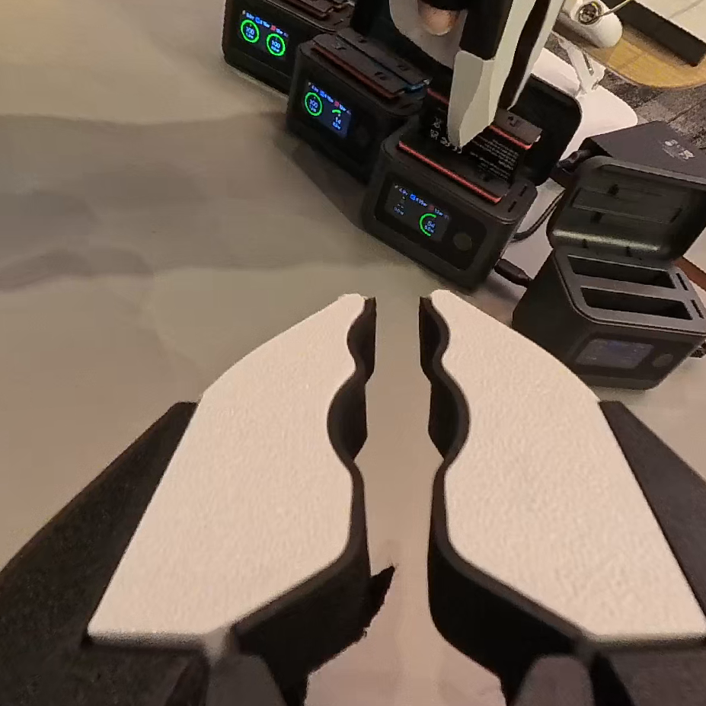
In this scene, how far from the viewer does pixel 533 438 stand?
8.7 cm

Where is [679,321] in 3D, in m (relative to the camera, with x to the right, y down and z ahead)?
(0.146, -0.015, 0.262)

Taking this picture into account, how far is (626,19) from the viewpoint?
315mm

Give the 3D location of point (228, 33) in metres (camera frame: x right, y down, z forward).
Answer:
(-0.074, -0.197, 0.379)

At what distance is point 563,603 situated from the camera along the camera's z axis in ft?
0.214

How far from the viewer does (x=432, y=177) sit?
0.283 metres

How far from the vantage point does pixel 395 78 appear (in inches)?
12.61

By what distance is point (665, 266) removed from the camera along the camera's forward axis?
0.940 feet

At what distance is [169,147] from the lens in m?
0.329

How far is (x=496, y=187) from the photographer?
0.283 m

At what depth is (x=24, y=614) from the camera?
0.069m

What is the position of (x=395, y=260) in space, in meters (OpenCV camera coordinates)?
(0.024, -0.049, 0.318)
